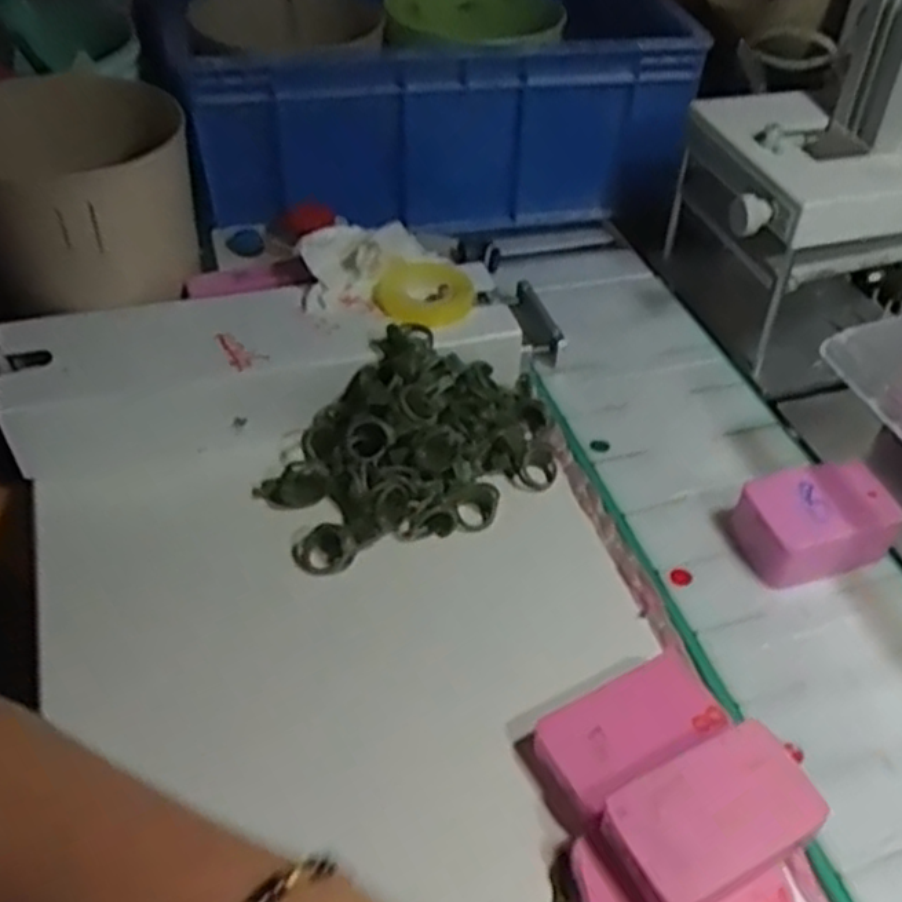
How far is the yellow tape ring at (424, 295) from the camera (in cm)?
49.9
